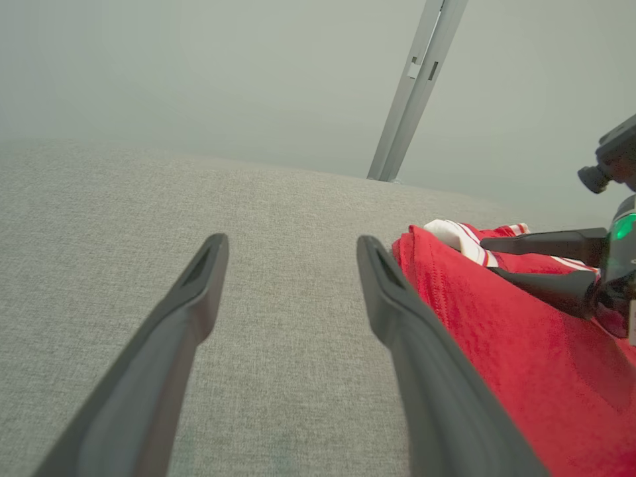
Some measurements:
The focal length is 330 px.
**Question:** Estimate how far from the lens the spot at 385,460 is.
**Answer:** 171 millimetres from the camera.

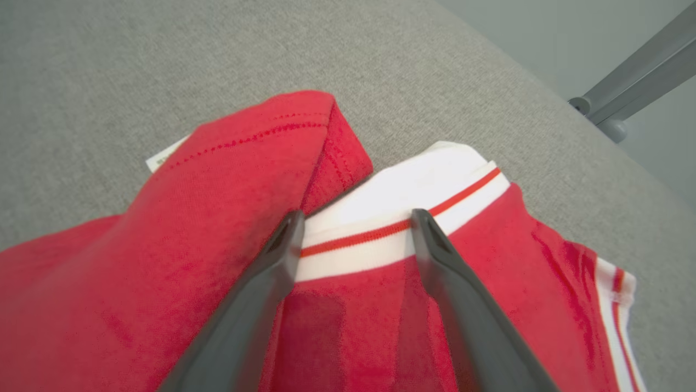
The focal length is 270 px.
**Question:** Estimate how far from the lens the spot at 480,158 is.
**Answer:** 143 millimetres from the camera.

